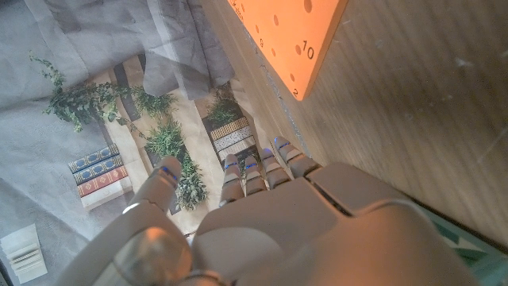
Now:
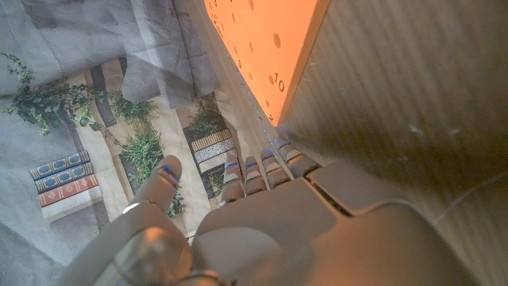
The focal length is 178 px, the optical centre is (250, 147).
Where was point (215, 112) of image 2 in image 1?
[231, 101]
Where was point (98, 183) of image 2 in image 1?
[127, 174]
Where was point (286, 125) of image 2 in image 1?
[312, 97]
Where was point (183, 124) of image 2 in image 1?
[202, 114]
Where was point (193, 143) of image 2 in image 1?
[212, 132]
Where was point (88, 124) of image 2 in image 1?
[115, 119]
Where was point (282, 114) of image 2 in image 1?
[308, 85]
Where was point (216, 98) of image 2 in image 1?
[231, 88]
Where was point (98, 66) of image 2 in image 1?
[119, 64]
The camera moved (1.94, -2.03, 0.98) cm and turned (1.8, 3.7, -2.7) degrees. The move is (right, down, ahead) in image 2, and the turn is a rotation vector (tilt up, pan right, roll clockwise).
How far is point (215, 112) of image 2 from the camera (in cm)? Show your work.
Match in image 1: (231, 101)
Lens distortion: small
Corrected for the turn = (231, 101) rotated by (-1.8, -3.7, 2.7) degrees = (222, 105)
Shift in x = 222 - 215 = 7 px, too small to triangulate
Depth by eye ≈ 54.3 cm
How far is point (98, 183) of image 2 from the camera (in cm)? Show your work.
Match in image 1: (127, 174)
Lens distortion: small
Corrected for the turn = (127, 174) rotated by (-1.8, -3.7, 2.7) degrees = (107, 175)
Shift in x = 107 - 98 = 9 px, too small to triangulate
Depth by eye ≈ 48.3 cm
